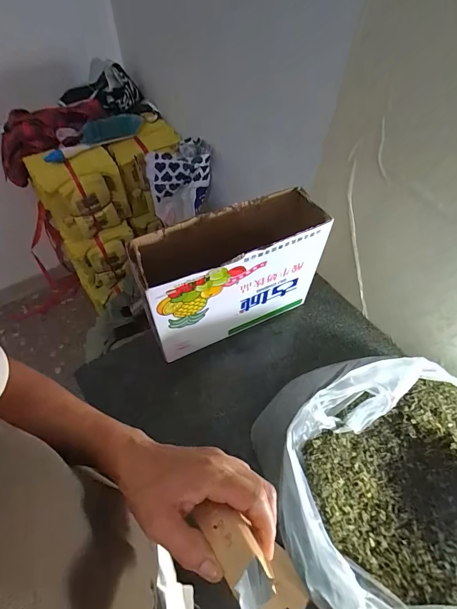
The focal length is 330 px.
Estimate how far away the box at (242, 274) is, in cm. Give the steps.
Edge pixels: (144, 302), (332, 226)
Physical size ≈ 40.1 cm
Apparent size = √((332 - 144)² + (302 - 226)²) = 203 px
Depth = focal length · physical size / apparent size = 330 · 40.1 / 203 = 65.2 cm
